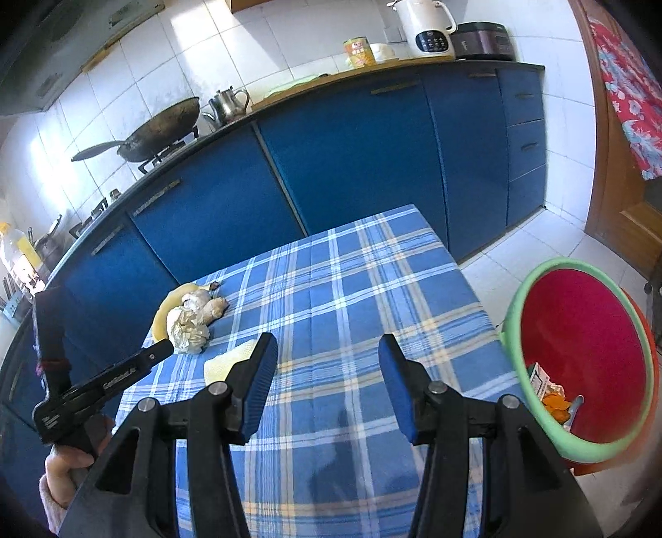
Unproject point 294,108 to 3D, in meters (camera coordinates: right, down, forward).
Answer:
(-0.078, -0.374, 0.484)

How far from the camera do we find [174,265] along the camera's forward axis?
1.933ft

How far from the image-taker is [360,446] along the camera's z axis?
0.171 meters

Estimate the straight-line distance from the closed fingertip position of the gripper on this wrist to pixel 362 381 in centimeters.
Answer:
11.1

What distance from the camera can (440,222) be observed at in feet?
2.628

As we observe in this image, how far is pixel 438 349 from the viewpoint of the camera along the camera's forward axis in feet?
0.696

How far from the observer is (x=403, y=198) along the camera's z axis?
70.3 cm

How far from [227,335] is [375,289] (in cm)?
21.1

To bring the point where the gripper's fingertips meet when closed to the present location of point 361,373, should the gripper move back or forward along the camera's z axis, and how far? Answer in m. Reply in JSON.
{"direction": "forward", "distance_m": 0.094}

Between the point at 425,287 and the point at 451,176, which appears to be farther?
the point at 451,176

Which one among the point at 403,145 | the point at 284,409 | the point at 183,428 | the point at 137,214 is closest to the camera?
the point at 183,428

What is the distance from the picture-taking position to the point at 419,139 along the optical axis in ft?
2.010

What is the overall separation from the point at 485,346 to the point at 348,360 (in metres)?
0.134

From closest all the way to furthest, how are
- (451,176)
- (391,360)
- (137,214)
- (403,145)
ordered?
1. (391,360)
2. (137,214)
3. (403,145)
4. (451,176)

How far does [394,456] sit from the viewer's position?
0.156 m

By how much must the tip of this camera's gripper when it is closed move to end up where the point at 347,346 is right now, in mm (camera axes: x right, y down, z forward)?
(18, 37, 122)

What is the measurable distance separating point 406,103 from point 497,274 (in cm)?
73.0

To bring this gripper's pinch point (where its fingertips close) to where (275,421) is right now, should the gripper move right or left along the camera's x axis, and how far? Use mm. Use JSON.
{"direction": "left", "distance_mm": 53}

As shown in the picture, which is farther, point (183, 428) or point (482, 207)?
point (482, 207)

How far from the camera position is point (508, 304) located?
752mm

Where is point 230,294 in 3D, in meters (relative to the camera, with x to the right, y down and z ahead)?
(-0.163, 0.034, 0.396)

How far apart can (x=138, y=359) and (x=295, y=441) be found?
0.152 m

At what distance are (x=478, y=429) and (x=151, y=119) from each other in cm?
82.3

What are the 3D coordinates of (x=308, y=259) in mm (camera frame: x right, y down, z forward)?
(-33, -23, 390)

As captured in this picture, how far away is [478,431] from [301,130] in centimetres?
60.6

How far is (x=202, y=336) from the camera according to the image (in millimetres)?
319

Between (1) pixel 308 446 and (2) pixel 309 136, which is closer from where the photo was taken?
(1) pixel 308 446
